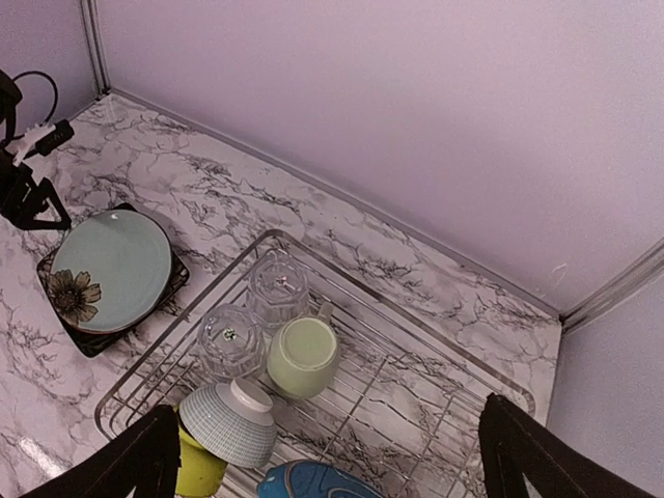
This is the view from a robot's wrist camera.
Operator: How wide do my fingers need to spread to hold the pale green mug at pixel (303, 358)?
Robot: Close to 7.3 cm.
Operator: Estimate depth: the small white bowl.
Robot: About 29.8 cm from the camera.
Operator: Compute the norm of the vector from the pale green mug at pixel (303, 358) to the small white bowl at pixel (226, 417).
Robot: I'd say 9.3 cm.
